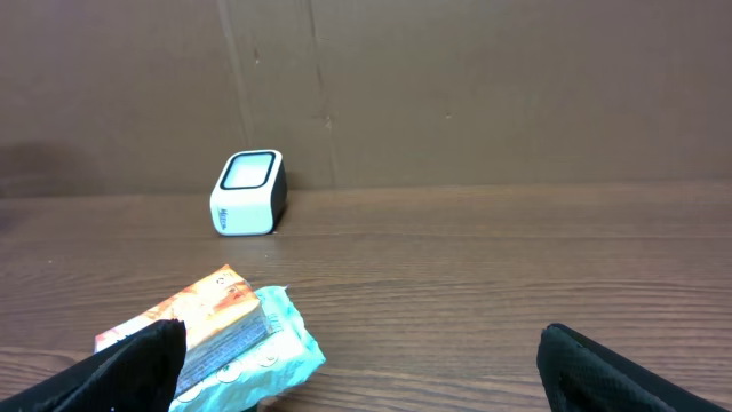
Input: In this photo, does the surface at x=394, y=124 lie less than 11 inches from the point the shot was taken from?
(A) No (B) Yes
Output: A
Input: In this photo, does the surface at x=299, y=303 lie less than 8 inches from the point the shot was taken from?
(A) No (B) Yes
Output: A
Input: In this photo, does the surface at x=283, y=235 lie less than 42 inches from the point the shot was taken from?
(A) Yes (B) No
Output: A
Input: In this photo, does the surface at x=143, y=136 lie less than 10 inches from the point the shot was taken from?
(A) Yes (B) No
Output: B
